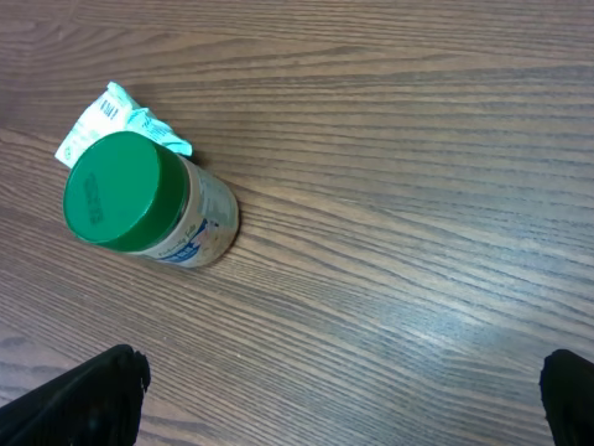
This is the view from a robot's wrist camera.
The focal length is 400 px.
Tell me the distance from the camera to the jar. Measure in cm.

21.0 cm

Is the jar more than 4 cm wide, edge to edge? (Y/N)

Y

